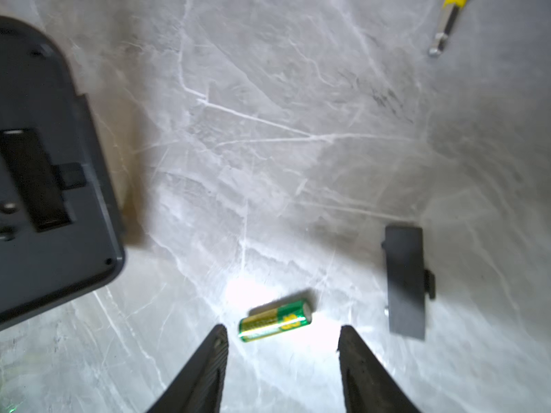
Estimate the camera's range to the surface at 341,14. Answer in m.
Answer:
0.125 m
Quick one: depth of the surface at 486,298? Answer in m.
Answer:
0.111 m
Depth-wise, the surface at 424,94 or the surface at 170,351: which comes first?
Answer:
The surface at 424,94
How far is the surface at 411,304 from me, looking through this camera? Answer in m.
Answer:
0.121 m
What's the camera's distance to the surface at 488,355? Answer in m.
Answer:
0.112 m
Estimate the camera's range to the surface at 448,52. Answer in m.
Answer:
0.109 m
